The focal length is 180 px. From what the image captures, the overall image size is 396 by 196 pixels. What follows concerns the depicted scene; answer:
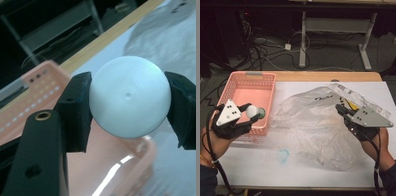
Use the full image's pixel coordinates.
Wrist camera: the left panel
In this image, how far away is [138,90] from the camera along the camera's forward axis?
0.083 m

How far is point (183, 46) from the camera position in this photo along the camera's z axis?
1.246ft

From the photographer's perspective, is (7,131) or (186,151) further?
(7,131)

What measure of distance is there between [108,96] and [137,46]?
39.4 cm

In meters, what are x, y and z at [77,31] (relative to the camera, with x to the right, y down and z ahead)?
(-0.212, -0.694, 1.883)

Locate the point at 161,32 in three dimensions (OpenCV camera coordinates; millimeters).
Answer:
(165, -171, 445)

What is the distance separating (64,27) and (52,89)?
1491 millimetres

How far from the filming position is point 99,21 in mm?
1790

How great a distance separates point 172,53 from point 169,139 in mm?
207

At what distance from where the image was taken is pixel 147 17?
0.524 m

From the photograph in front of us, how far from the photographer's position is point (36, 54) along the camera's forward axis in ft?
5.411

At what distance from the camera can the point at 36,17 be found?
1534mm

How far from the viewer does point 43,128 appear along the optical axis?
0.067 meters

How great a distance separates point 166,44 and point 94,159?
0.306 metres

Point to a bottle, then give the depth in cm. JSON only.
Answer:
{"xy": [131, 97], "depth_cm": 8.3}

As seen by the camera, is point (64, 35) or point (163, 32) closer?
point (163, 32)

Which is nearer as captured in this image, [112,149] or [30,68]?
[112,149]

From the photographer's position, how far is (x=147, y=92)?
82mm
